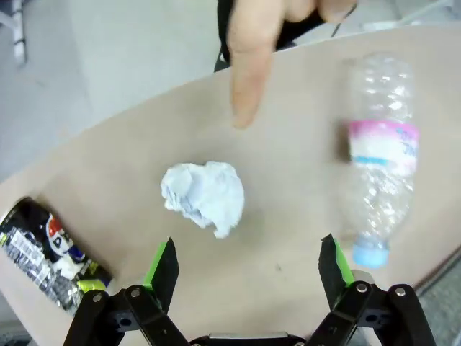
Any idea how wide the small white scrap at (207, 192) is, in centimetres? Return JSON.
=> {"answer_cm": 5.9}
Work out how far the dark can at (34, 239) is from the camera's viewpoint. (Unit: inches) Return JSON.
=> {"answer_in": 6.3}
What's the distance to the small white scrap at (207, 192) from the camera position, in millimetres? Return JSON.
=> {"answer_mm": 174}
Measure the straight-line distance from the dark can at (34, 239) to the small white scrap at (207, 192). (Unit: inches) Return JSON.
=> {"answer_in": 5.8}
